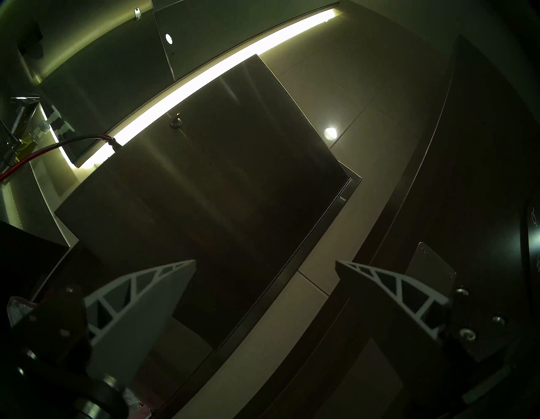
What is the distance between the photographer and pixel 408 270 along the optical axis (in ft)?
0.734

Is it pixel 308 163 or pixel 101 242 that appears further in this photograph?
pixel 308 163

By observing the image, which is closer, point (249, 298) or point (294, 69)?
point (249, 298)

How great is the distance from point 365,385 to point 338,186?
0.435m

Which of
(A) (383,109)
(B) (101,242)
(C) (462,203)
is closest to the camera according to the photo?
(C) (462,203)

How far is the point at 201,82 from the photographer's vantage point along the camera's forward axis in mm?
634

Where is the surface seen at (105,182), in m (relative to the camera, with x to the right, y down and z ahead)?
(-0.262, -0.041, 0.306)

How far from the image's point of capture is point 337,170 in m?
0.534

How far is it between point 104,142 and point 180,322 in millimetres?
499

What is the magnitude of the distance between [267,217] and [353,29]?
1078mm

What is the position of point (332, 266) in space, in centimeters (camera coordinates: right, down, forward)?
(15.1, 13.5, 46.1)

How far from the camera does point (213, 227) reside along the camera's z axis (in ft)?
1.282

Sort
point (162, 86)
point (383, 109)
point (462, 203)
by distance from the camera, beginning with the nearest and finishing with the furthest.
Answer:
point (462, 203), point (162, 86), point (383, 109)

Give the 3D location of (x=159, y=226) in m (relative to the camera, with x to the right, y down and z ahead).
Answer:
(-0.184, 0.033, 0.345)

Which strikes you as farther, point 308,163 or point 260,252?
point 308,163

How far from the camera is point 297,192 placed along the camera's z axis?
47.6 cm

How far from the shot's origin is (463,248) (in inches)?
9.38

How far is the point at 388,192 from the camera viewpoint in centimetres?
53.8

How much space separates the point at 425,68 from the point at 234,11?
0.920 metres

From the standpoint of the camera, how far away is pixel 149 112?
0.561m

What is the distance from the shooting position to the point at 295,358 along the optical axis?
0.203m

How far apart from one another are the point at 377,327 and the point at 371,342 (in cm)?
16.5

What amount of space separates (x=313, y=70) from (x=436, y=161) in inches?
23.75
